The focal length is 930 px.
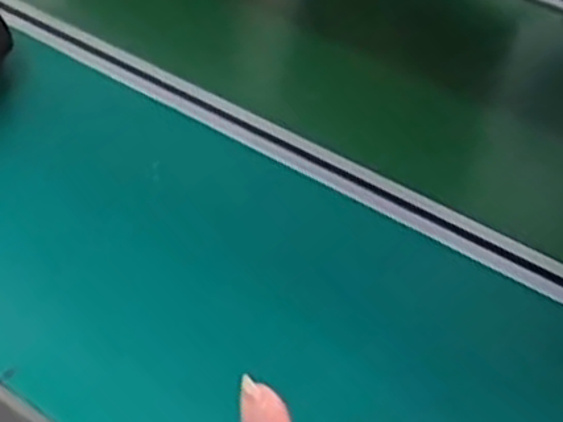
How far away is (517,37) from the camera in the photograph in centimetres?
113.0

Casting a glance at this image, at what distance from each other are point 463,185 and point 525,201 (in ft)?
0.226

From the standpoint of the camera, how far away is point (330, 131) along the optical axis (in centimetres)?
105.2

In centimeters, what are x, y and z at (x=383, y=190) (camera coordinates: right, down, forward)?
(8.4, -1.7, 76.4)

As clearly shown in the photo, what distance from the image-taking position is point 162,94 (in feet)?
2.834

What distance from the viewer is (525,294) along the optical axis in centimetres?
69.1

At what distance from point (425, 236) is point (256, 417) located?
483 millimetres

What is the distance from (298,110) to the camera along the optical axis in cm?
107.6

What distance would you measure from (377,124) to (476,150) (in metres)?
0.120

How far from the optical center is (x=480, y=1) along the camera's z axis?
1.136m

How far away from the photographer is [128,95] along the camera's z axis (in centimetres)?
86.1

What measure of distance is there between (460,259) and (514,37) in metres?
0.506

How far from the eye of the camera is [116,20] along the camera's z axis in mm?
1456

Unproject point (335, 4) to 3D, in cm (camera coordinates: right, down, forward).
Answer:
(7.9, -30.1, 135.3)

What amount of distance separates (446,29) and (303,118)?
0.898 feet

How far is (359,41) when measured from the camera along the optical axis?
4.512ft

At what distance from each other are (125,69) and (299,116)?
25.7 cm

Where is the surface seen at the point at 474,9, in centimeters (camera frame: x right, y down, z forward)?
(24.1, -25.2, 115.7)
